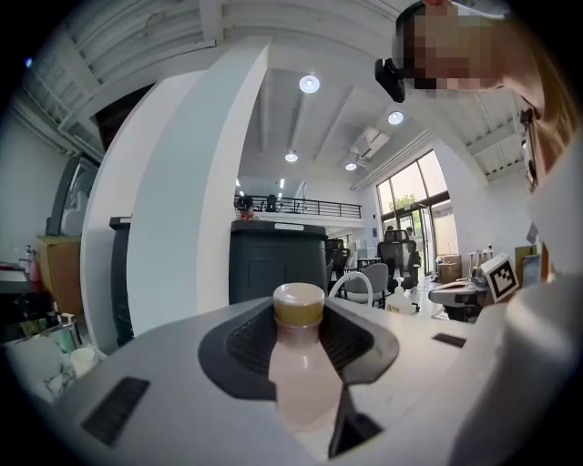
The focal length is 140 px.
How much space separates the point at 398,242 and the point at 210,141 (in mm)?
2101

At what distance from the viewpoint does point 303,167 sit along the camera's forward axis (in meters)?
5.924

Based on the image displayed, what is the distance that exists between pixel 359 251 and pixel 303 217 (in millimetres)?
2880

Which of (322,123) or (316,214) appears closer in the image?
(322,123)

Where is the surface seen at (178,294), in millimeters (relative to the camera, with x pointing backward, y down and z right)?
(-219, 130, -240)

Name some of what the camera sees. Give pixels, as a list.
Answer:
- bottle (299, 378)

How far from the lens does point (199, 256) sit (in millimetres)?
248

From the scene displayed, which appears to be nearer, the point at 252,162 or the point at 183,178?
the point at 183,178

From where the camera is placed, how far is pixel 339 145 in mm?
5101

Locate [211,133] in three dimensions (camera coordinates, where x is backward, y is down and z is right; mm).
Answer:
(-286, -260, -219)

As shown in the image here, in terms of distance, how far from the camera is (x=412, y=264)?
4.775 feet

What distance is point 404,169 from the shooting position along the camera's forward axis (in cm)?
444.8

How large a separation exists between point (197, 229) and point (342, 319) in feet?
0.968

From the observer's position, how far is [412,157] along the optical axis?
3.866 m

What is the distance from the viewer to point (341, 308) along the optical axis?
8.4 centimetres

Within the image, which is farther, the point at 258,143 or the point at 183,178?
the point at 258,143

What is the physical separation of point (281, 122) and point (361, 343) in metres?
5.848

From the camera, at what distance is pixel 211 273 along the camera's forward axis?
12.12 inches
